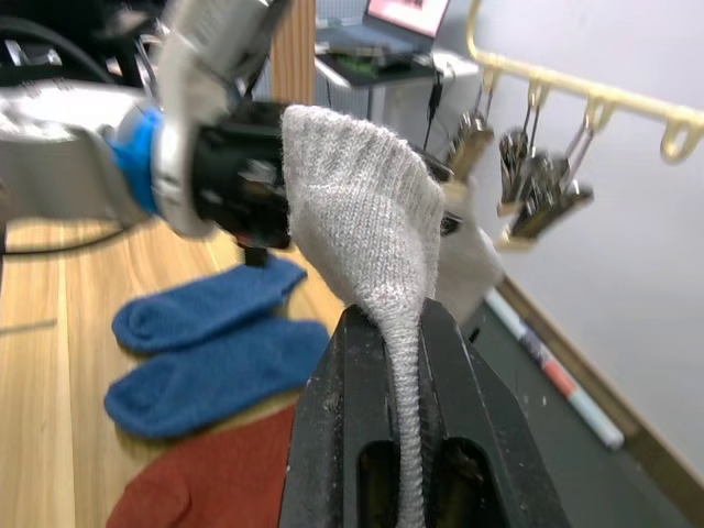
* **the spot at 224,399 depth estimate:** 14 inches
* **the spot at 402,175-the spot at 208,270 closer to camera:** the spot at 402,175
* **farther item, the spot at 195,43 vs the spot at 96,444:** the spot at 96,444
